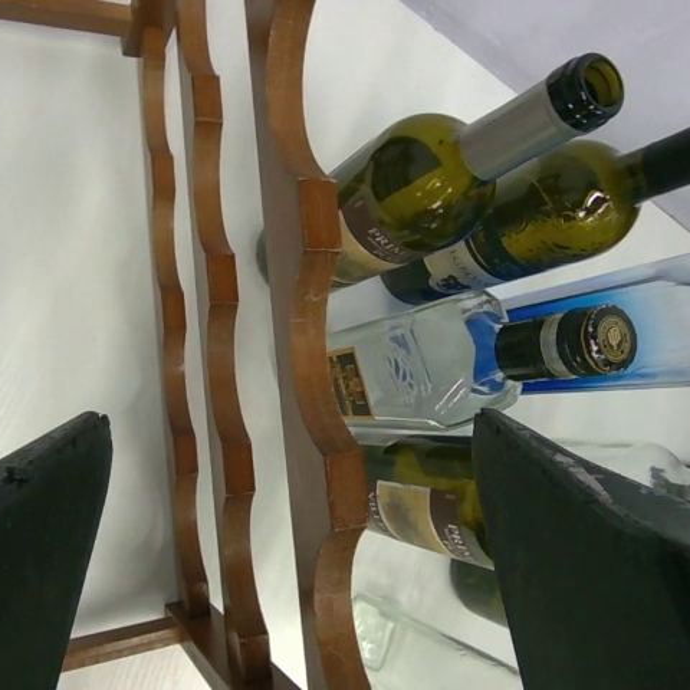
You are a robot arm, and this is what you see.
**The wine bottle located at (559, 216) doesn't move. Which way, right or left, does the tan label located at (361, 406) need to travel in the image to reach it?**
right

**To drag the tan label located at (361, 406) across to the wine bottle located at (559, 216), does it go up or down in the image?**
up

**If the camera-carrying gripper advances 10 inches, do the fingertips travel past the point even with the tan label located at (361, 406)? Write 1 for yes and 0 for no.**
1

